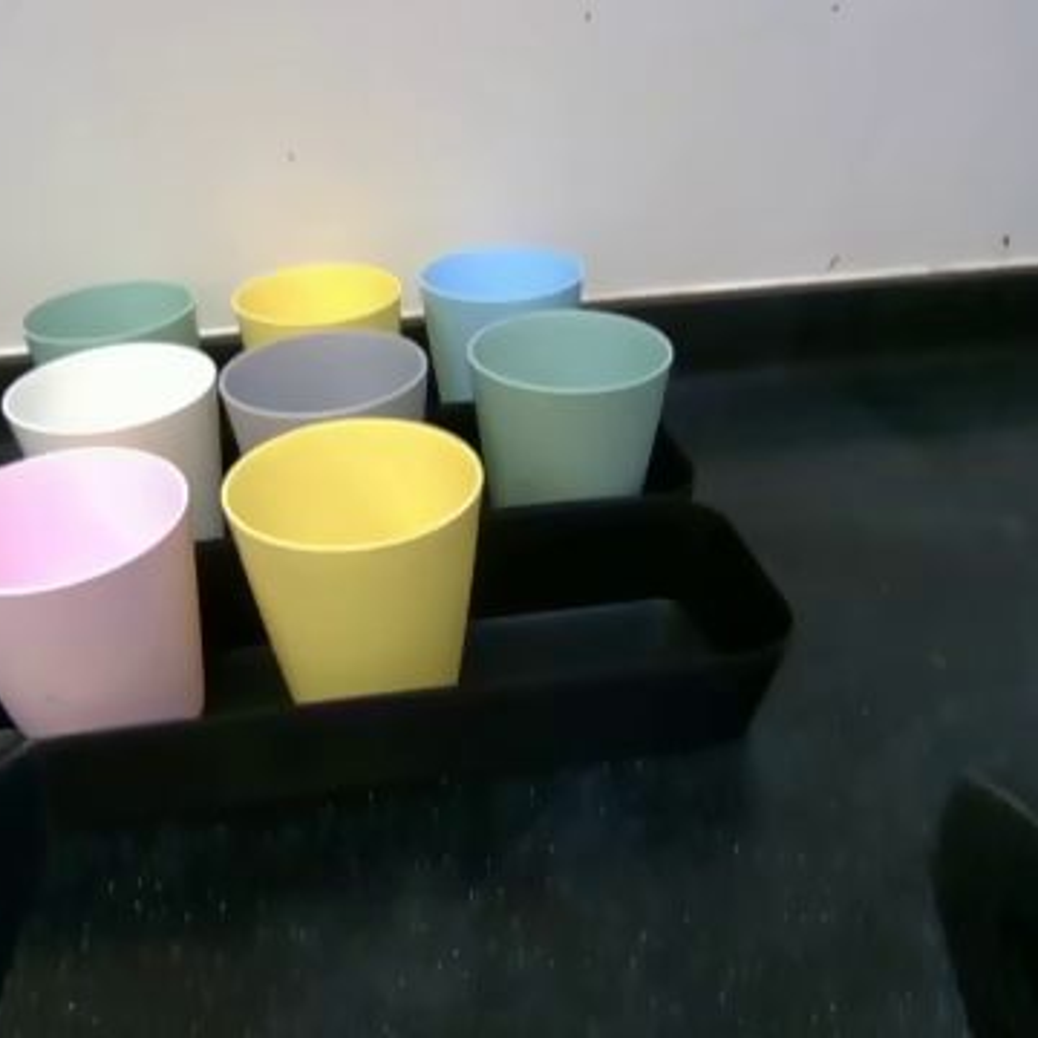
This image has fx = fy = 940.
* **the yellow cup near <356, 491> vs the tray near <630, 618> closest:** the yellow cup
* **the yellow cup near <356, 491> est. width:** 63 mm
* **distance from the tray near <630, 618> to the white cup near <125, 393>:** 207 mm
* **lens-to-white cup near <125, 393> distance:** 352 mm
